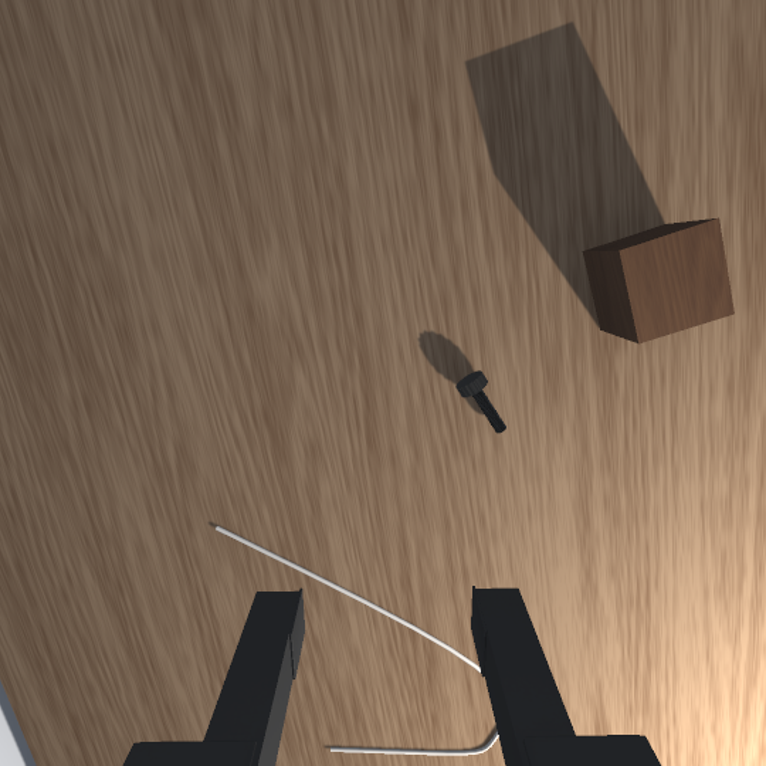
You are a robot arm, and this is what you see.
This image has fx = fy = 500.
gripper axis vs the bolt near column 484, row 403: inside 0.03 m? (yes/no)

No

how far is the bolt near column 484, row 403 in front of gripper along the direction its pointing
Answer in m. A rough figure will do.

About 0.20 m

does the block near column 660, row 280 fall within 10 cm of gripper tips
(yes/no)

No

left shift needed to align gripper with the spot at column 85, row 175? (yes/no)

Yes

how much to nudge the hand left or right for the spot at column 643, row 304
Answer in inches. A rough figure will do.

Right 5 in

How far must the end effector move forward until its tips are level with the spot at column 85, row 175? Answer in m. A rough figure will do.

About 0.22 m

